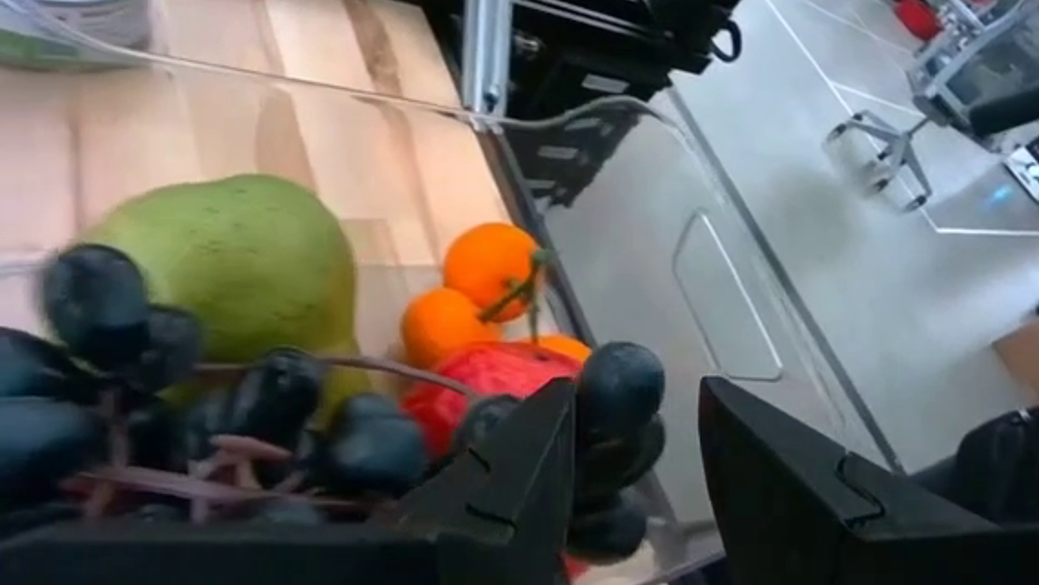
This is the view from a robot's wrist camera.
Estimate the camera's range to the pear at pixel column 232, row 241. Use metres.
0.151 m
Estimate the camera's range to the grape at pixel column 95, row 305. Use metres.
0.115 m
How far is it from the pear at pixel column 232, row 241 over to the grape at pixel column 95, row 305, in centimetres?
4.0 cm
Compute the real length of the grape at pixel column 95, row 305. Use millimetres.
25 mm
